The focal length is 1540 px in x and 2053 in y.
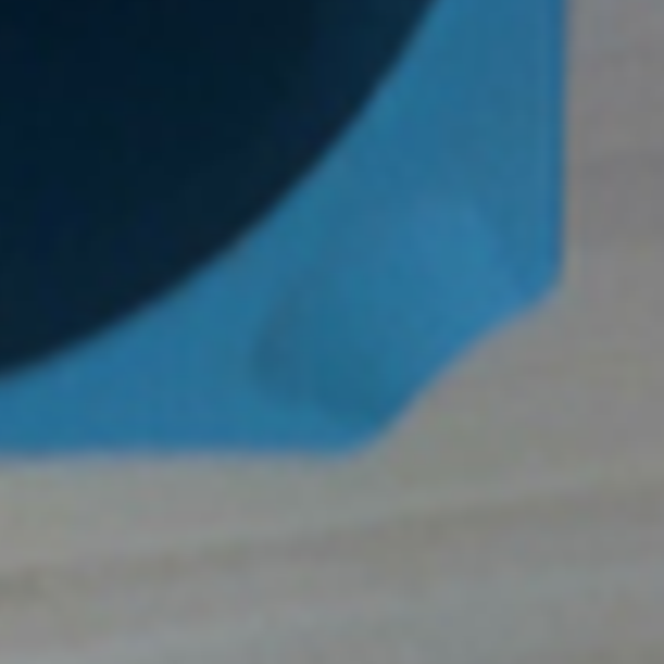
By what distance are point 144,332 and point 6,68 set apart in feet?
0.099

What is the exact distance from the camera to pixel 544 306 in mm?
229

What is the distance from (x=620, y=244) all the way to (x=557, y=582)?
0.050 meters

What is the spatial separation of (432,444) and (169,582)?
0.154ft

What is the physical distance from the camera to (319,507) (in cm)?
24.5

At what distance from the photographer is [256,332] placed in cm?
11.3

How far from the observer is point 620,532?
24.9cm

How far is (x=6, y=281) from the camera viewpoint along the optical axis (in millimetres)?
111

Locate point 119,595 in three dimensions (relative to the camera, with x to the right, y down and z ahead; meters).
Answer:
(-0.035, 0.032, 0.251)

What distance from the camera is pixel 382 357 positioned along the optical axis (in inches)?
4.96

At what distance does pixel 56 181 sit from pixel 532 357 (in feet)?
0.415

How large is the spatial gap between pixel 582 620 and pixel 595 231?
0.190ft

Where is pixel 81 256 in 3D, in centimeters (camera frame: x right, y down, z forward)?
(-1.8, -0.4, 11.2)

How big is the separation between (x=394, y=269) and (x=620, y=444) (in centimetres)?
13.0

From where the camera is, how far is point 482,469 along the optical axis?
0.243 meters

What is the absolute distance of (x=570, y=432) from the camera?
0.240 meters

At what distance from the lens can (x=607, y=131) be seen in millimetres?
216

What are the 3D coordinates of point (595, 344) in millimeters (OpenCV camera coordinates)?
(39, 1, 233)
